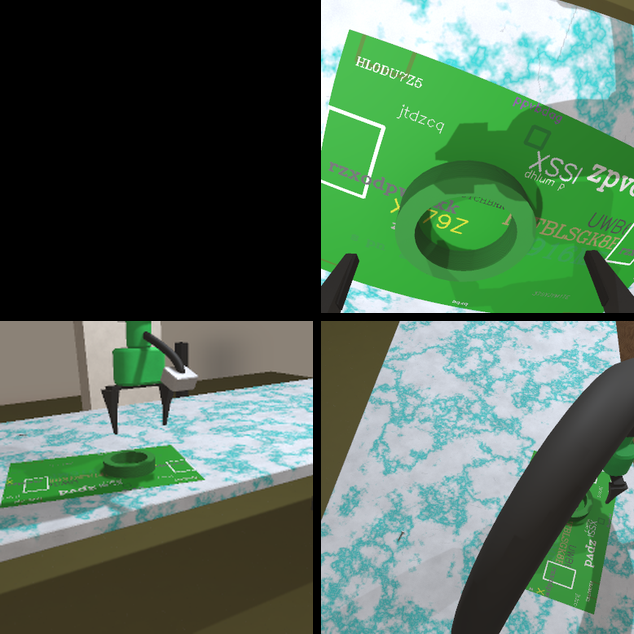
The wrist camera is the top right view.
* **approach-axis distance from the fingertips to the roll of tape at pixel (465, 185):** 6.8 centimetres.
